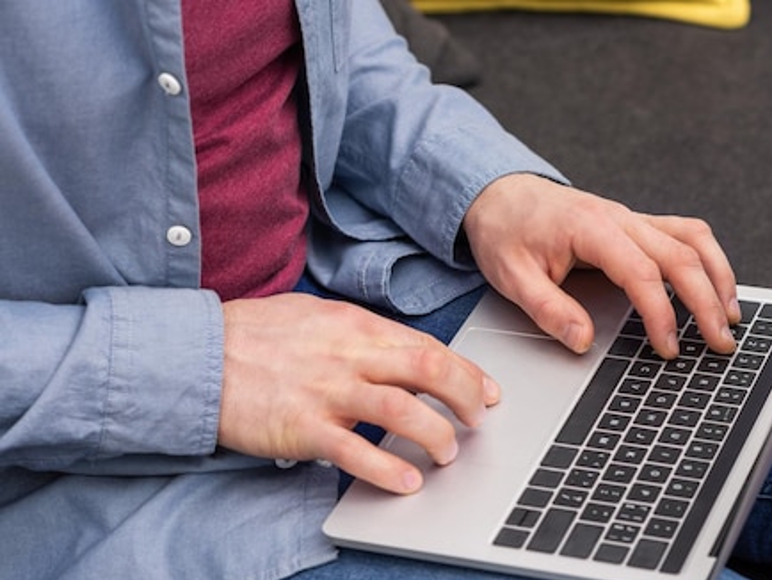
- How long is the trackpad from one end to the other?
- 0.11 m
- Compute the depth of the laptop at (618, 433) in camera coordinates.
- 1.29 m
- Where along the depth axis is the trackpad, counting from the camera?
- 1.31 m
